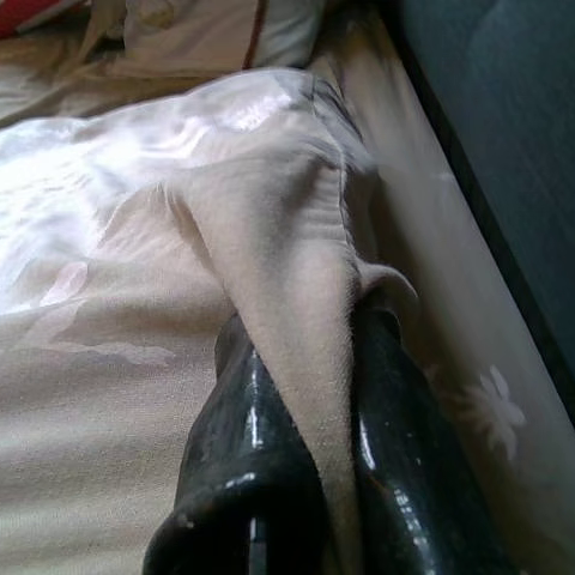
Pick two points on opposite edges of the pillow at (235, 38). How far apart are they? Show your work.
Real size: about 27.9 cm
Edges: (123, 38), (314, 38)
Apparent size = 314 - 123 = 191 px
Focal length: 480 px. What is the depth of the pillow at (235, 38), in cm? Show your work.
Distance from the camera = focal length * real size / apparent size = 480 * 27.9 / 191 = 70.1 cm
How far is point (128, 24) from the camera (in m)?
0.69
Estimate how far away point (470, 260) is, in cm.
46.0
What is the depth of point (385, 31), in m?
0.71
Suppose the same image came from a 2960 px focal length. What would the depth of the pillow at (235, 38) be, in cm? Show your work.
Distance from the camera = focal length * real size / apparent size = 2960 * 27.9 / 191 = 432.4 cm
